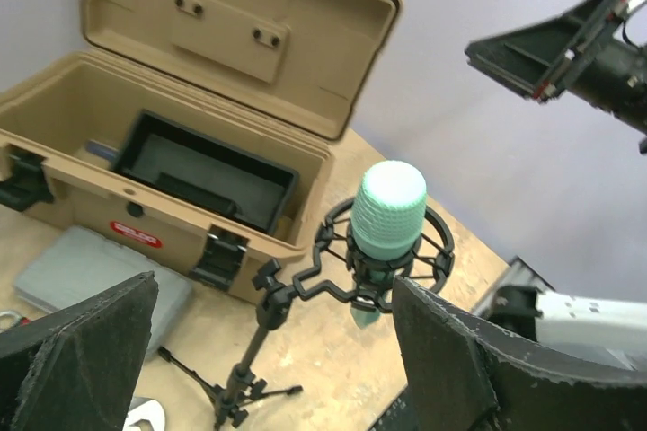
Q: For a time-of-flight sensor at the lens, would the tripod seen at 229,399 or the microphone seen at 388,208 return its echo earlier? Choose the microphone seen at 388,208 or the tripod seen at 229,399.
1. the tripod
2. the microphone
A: 2.
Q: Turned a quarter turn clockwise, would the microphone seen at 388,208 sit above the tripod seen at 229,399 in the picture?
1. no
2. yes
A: 1.
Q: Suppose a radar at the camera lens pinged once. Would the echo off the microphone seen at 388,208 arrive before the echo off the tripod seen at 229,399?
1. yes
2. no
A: 1.
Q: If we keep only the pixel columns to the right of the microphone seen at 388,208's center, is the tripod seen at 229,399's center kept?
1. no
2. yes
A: 1.
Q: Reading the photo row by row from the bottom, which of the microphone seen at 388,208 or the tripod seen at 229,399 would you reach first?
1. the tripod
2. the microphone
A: 1.
